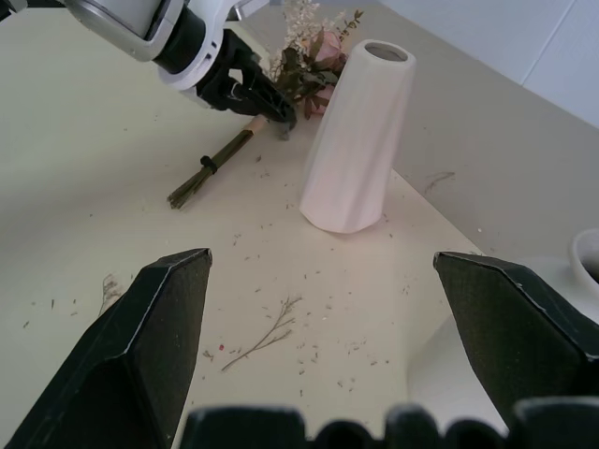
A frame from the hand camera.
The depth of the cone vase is 25.5 centimeters.
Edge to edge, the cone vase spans 5.7 centimeters.
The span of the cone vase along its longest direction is 14.4 centimeters.
